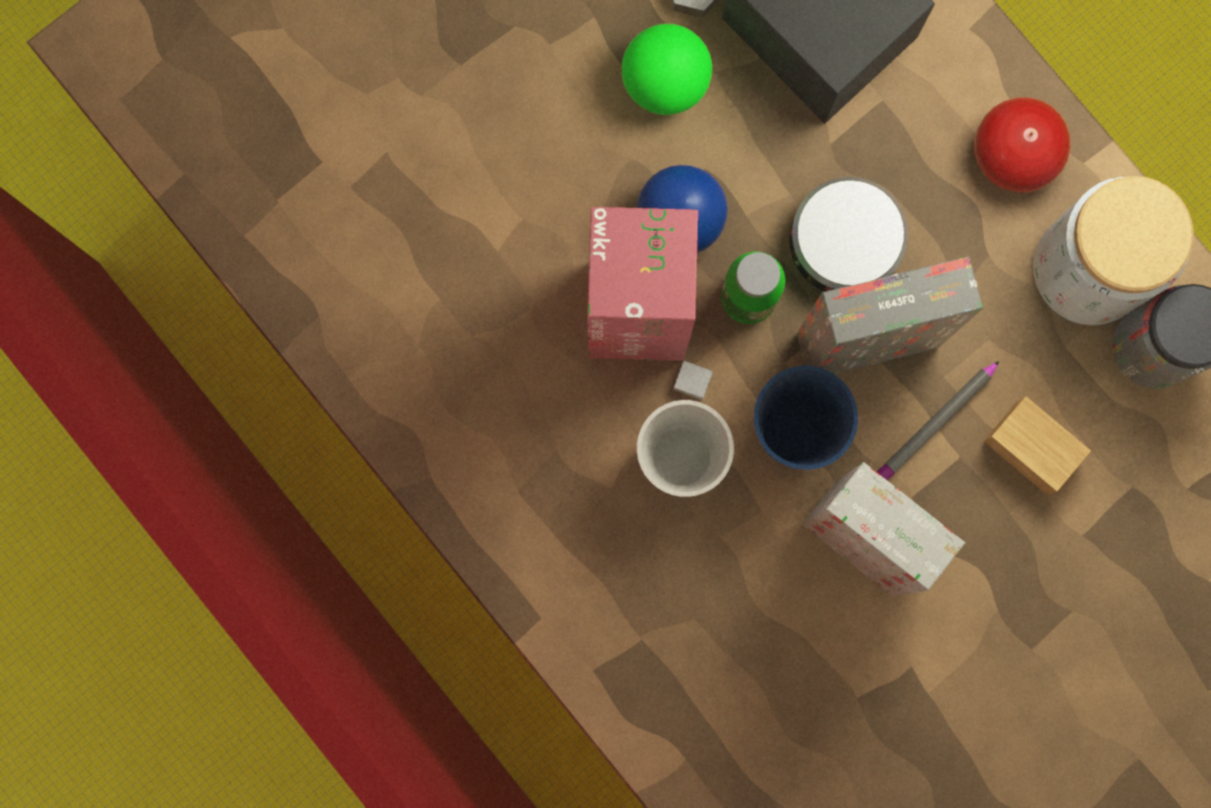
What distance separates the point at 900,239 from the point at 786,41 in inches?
6.63

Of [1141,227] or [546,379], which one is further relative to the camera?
[546,379]

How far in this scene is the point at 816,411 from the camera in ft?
5.343

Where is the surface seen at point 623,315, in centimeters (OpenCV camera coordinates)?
(1.1, -5.8, 143.3)

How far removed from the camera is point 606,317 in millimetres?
1433

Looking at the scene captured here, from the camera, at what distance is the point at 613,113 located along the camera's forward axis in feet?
5.437

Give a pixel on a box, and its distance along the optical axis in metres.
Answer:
(889, 316), 1.446 metres

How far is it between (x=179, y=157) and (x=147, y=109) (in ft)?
0.146

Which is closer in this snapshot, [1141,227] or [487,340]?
[1141,227]

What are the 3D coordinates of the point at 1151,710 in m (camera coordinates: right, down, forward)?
(0.399, 0.224, 1.609)

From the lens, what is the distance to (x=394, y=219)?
1648 mm

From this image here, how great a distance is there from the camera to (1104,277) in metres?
1.498

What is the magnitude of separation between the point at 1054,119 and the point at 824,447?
0.953 feet

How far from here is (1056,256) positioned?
155.8cm

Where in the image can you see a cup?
[805, 417]

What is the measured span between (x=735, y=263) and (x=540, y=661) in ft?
1.062

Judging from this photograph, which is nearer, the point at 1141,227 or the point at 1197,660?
the point at 1141,227

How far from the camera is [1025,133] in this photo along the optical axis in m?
1.590

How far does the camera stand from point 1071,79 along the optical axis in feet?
7.573
